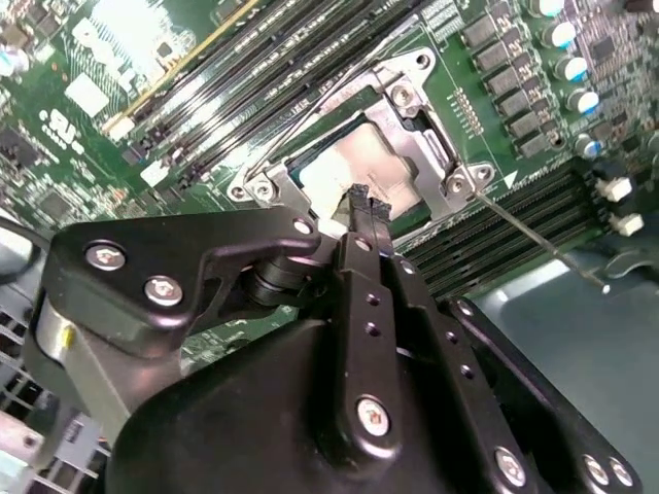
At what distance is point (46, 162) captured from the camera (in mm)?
177

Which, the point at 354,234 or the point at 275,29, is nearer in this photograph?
the point at 354,234

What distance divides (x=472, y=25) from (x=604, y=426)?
0.493 ft

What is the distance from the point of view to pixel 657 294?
16.5 cm

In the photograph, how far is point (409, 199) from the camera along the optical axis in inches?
6.97

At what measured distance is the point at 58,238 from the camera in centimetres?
6.9

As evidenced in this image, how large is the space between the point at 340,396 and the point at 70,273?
0.155 feet

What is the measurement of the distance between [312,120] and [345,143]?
0.016 meters

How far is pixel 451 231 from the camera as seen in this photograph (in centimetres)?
19.3

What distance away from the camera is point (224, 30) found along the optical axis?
0.147 m

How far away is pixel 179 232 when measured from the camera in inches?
3.39

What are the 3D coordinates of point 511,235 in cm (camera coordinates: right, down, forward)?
(8.7, -0.5, 19.3)

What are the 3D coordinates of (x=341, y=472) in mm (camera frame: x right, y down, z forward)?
(2, 33, 59)

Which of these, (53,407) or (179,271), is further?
(53,407)

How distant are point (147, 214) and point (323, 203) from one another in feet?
0.274

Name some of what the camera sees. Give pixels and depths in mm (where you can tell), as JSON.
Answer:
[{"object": "cpu cover", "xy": [417, 128], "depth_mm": 168}, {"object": "thin locking lever", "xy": [518, 223]}]

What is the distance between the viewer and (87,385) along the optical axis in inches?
2.69

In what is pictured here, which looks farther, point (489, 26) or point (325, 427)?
point (489, 26)
